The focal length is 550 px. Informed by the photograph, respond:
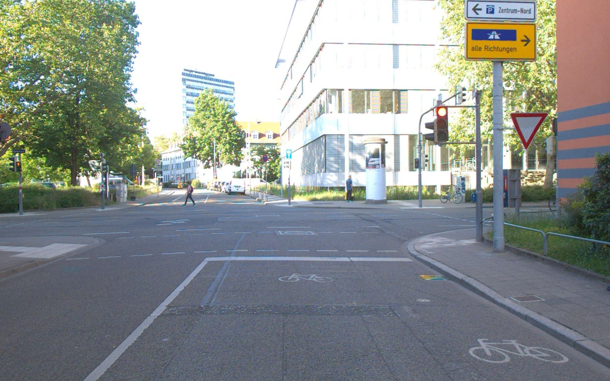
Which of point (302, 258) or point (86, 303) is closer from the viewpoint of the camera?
point (86, 303)

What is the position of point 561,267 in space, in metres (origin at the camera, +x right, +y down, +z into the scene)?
(4.30, 1.24, 9.19)

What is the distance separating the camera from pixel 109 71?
3173 cm

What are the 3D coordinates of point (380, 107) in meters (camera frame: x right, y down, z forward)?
(7.32, -7.66, 53.18)

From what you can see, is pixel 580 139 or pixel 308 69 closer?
pixel 580 139

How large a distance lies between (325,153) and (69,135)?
20287 mm

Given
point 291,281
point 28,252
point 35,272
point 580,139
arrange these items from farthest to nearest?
point 580,139, point 28,252, point 35,272, point 291,281

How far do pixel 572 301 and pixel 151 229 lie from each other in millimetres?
14805

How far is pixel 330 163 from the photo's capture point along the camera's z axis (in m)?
47.1

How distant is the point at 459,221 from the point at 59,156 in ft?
126

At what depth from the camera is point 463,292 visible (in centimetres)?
807

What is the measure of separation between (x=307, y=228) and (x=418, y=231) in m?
3.56

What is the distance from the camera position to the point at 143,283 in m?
8.90

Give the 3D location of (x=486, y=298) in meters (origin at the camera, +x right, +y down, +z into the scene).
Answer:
(2.54, 1.44, 7.68)

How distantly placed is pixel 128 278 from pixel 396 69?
136 ft

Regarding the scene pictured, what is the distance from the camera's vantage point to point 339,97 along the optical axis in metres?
52.0

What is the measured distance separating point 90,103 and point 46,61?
26.5 feet

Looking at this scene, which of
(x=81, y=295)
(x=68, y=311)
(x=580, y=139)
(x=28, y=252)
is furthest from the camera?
(x=580, y=139)

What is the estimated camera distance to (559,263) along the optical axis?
30.6ft

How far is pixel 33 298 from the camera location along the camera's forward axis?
8.14m

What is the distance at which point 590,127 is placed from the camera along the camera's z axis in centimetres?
1570

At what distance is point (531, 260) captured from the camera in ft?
32.8

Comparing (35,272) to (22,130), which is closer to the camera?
(35,272)
